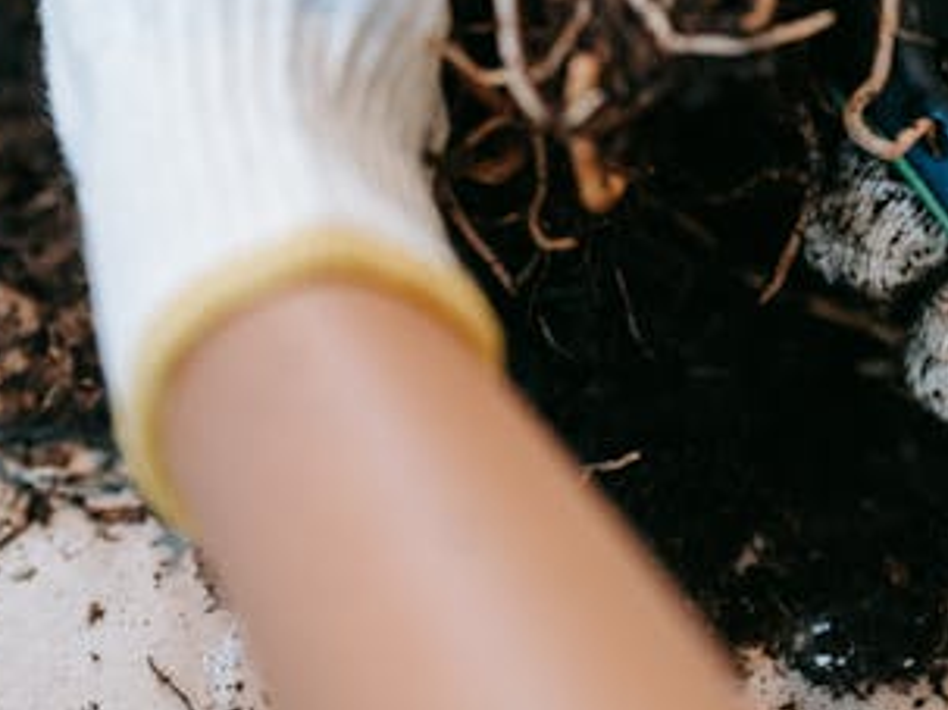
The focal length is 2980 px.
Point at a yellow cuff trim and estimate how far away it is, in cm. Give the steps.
Position in the image: (254, 289)
Opposite edges: (117, 405), (455, 264)
Apparent size = √((455 - 117)² + (405 - 264)²) = 366 px
True size ≈ 5.9 cm
Depth = focal length · true size / apparent size = 2980 · 5.9 / 366 = 48.0 cm
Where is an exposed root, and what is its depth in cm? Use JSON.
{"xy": [883, 10], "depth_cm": 58.1}
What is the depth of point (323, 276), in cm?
48.3
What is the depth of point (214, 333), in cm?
48.3
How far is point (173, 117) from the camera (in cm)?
50.2
